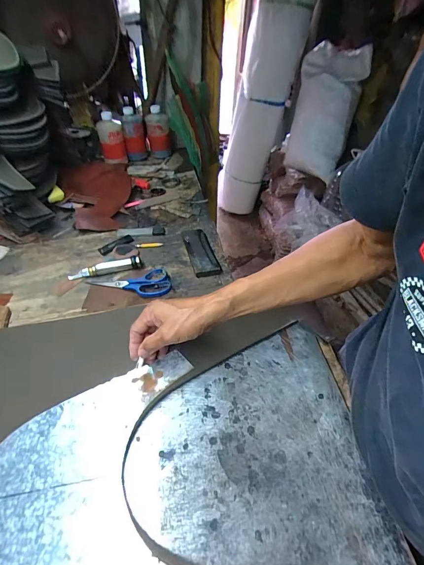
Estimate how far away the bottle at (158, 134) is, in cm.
102.5
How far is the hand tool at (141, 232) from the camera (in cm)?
75.5
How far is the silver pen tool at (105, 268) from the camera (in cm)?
65.5
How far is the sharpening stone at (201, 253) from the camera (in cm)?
69.7
